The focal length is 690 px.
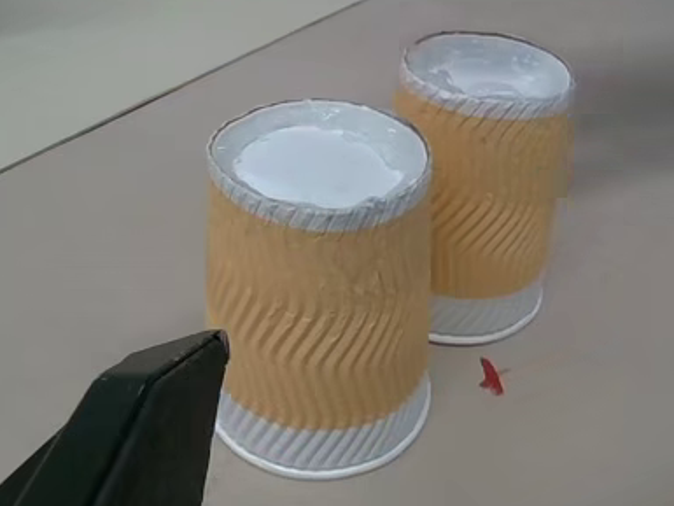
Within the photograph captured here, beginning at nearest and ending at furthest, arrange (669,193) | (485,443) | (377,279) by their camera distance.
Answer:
(377,279)
(485,443)
(669,193)

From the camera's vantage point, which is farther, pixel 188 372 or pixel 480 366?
pixel 480 366

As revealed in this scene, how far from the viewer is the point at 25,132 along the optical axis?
1.148 ft

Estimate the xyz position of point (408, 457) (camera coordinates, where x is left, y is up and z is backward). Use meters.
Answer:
(-0.022, -0.064, -0.211)

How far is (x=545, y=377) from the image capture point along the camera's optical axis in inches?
9.38

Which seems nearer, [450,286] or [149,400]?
[149,400]

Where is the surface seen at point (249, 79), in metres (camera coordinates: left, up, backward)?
(0.048, 0.096, -0.400)

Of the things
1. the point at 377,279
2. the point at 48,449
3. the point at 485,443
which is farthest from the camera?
the point at 485,443

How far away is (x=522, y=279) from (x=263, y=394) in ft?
0.324

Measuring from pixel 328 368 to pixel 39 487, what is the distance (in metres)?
0.119

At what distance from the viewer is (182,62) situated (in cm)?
41.4

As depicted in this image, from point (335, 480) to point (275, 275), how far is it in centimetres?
7.3

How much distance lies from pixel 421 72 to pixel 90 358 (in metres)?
0.143

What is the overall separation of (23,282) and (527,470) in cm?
19.3

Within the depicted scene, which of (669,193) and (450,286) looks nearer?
(450,286)

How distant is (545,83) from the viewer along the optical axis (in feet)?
0.709

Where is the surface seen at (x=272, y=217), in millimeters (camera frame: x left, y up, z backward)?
(15, 8, -163)

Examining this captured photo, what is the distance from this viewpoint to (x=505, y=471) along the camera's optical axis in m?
0.207

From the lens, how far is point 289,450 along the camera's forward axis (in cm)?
20.1

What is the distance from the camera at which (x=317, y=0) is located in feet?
1.642

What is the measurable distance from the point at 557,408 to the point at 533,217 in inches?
2.59

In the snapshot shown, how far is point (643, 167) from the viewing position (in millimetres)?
341

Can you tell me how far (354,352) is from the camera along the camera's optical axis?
0.177m
